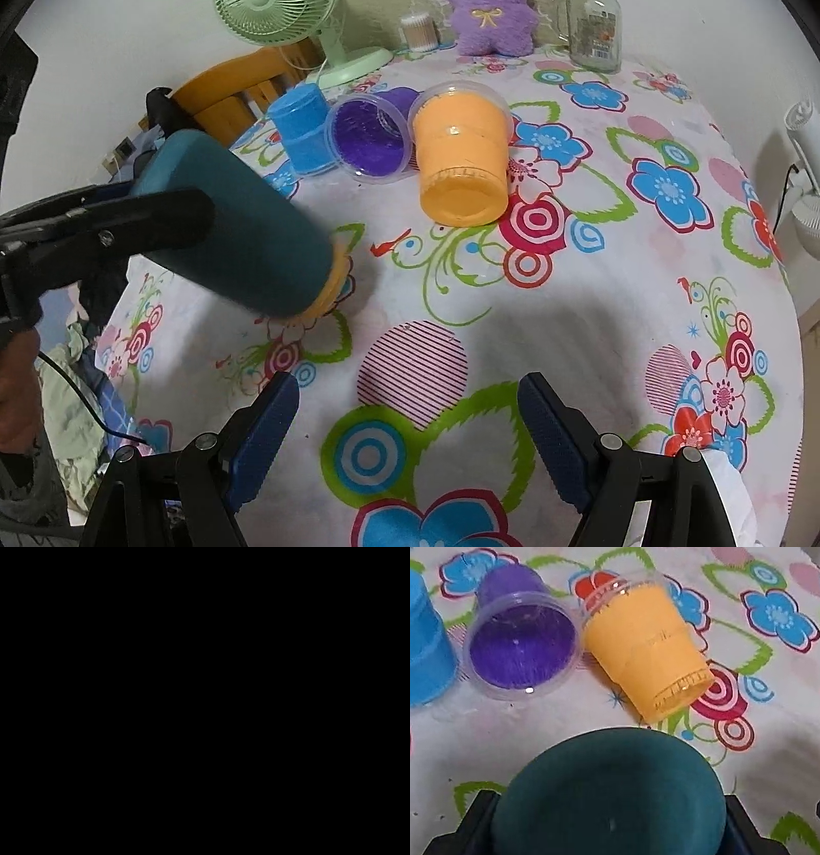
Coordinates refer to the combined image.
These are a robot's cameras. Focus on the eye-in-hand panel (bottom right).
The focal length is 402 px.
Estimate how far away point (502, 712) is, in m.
0.27
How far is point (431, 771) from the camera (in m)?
0.23
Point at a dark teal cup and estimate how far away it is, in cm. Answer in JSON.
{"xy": [608, 829], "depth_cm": 9.4}
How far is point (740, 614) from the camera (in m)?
0.35
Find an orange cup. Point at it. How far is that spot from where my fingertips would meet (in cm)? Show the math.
Where the fingertips would meet: at (603, 798), depth: about 13.1 cm
Orange cup: at (645, 647), depth: about 23.9 cm
Forward = object depth - fingertip depth = 23.9 - 13.1 = 10.8 cm
Right of the fingertips: about 2.5 cm
Down from the fingertips: about -6.3 cm
Total distance = sqrt(forward^2 + right^2 + down^2) = sqrt(10.8^2 + 2.5^2 + (-6.3)^2) = 12.8 cm
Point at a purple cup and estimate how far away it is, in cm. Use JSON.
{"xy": [522, 643], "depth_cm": 29.0}
